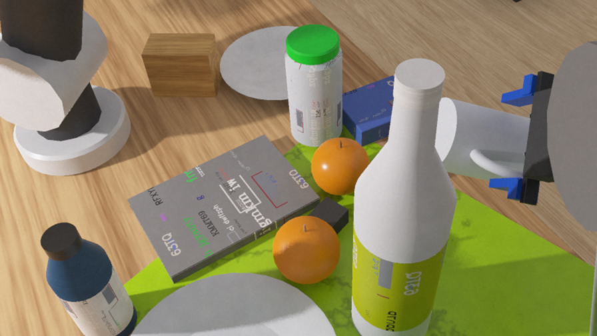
### When you look at this photo, can you tell me which of the two, the bottle seen at (x=86, y=283) or the book seen at (x=221, y=206), is positioned farther away from the camera that took it?
The book

### How far into the scene is the box seen at (x=369, y=111), counting from the camera? No need to be exact.
74 cm

### How far back from the lens is the surface at (x=293, y=241)? No need to be exact.
57 cm

### Tell me how far into the scene the surface at (x=227, y=227) sits, measured from the camera. No need to be exact.
65 cm

### Which is more close to camera, the surface at (x=274, y=229) or the surface at (x=220, y=105)?
The surface at (x=274, y=229)

### What depth would a depth sensor at the camera report for the surface at (x=283, y=319)? No need to be exact.
57 cm

### Please verify whether the lens is less than 30 cm from the surface at (x=298, y=77). Return a boolean.
False

### Find the depth of the surface at (x=220, y=176). No need to be exact.
70 cm

